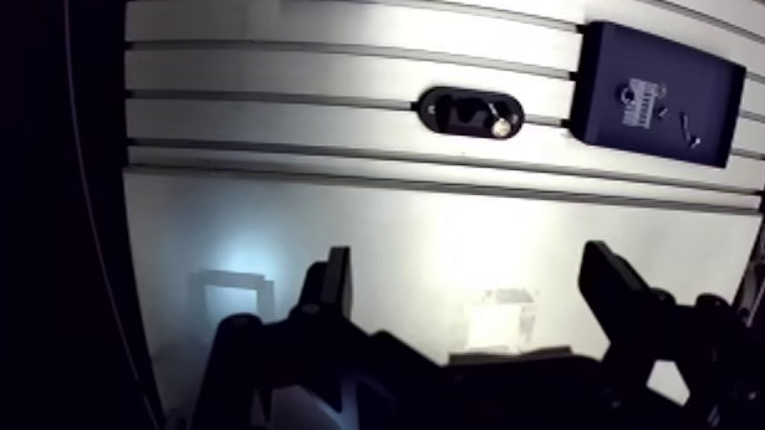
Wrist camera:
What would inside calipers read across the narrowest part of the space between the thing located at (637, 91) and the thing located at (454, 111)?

approximately 50 millimetres

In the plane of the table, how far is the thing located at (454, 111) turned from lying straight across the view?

approximately 5°

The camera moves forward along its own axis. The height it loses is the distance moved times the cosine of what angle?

approximately 19°

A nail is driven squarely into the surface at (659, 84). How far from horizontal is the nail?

approximately 88°

